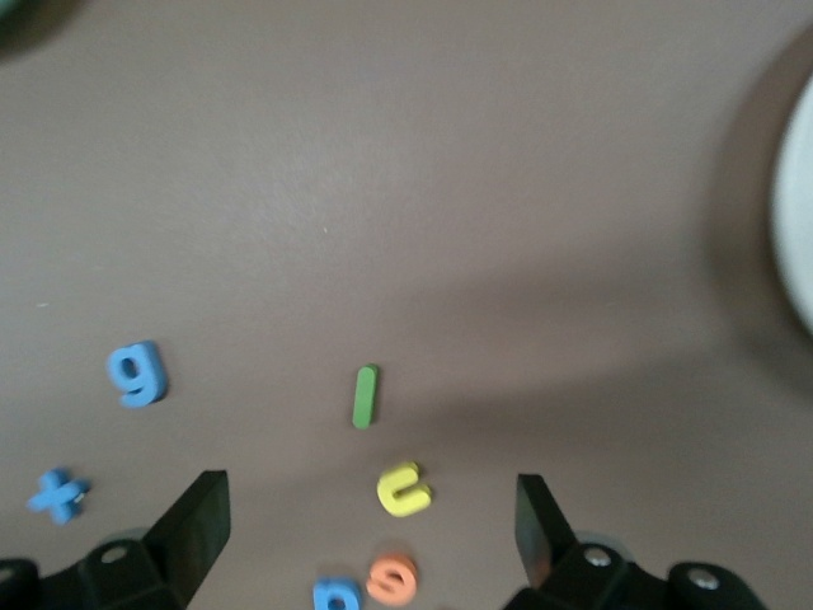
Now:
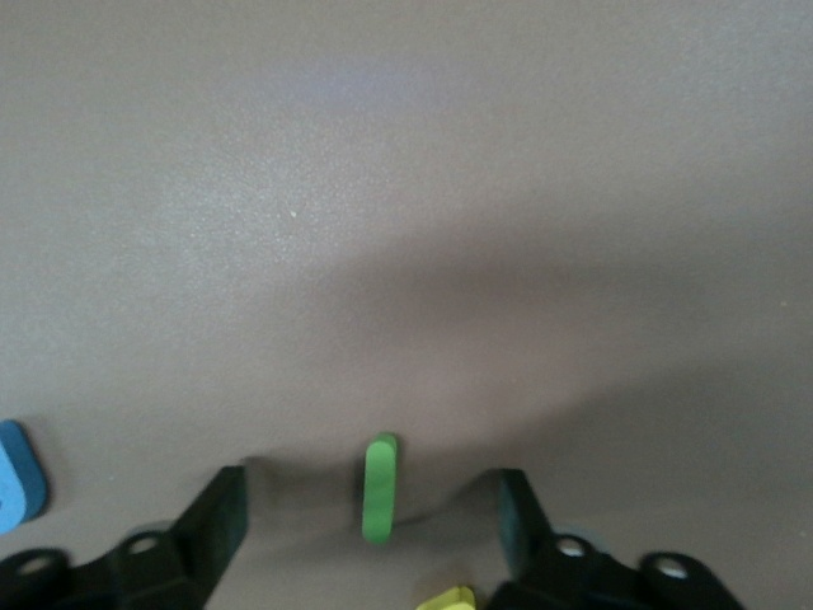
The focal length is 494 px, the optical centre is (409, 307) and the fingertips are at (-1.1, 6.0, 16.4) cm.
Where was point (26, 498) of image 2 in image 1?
[155, 387]
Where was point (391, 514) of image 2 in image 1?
[371, 411]
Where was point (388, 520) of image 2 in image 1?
[368, 414]
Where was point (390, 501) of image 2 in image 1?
[371, 403]
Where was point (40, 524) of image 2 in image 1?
[161, 404]
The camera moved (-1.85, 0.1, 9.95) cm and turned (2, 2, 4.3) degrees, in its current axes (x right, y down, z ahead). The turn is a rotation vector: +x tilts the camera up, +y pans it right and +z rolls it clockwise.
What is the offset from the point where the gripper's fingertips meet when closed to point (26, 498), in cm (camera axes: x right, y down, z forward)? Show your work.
Match in image 1: (155, 387)
Lens distortion: small
With the camera's turn undone = (155, 387) rotated by (-2, -2, -4.3) degrees = (139, 426)
Parallax in x = 139 - 26 = 113 px
Pixels from centre = 139 - 409 = -270 px
Depth = (focal length · move right - pixels from centre · move ahead) / parallax = (494 · (-1.85) - (-270) · 9.95) / 113 = (-913.9 - (-2686.5)) / 113 = 1772.6 / 113 = 15.7 cm
Right of the camera ≈ -12.3 cm
Down from the camera ≈ 6.2 cm
From the fingertips = (right, down, depth) - fingertips = (-12.3, 6.2, 15.7) - (-1.1, 6.0, 16.4) = (-11.2, 0.2, -0.7) cm
Would the fingertips close on that exact spot? no
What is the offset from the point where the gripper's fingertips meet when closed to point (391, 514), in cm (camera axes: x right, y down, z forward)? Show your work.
Match in image 1: (371, 411)
Lens distortion: small
With the camera's turn undone = (371, 411) rotated by (-2, -2, -4.3) degrees = (362, 433)
Parallax in y = 433 - 514 = -81 px
Pixels from centre = 433 - 307 = 126 px
Depth = (focal length · move down - pixels from centre · move ahead) / parallax = (494 · 0.1 - 126 · 9.95) / (-81) = (49.4 - 1253.7) / (-81) = -1204.3 / (-81) = 14.9 cm
Right of the camera = (x - centre x) · depth / focal length = (391 - 409) · 14.9 / 494 = -0.5 cm
Down from the camera = (y - centre y) · depth / focal length = (514 - 307) · 14.9 / 494 = 6.2 cm
From the fingertips = (right, down, depth) - fingertips = (-0.5, 6.2, 14.9) - (-1.1, 6.0, 16.4) = (0.6, 0.2, -1.5) cm
Would the fingertips close on that exact spot? yes
